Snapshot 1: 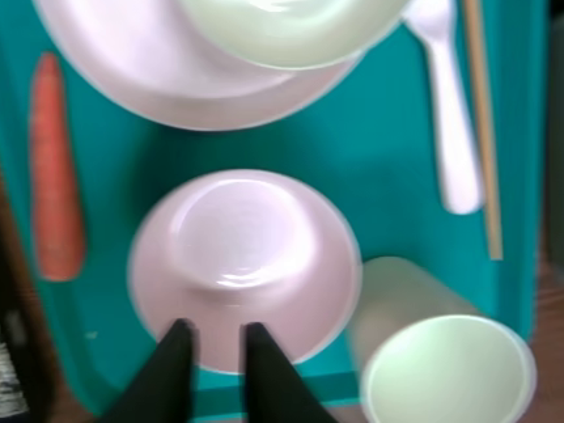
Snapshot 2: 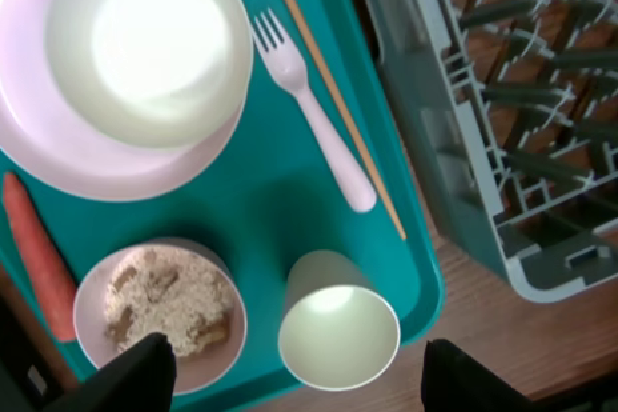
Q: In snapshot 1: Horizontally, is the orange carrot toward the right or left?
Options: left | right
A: left
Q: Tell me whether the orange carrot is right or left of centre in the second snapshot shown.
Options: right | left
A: left
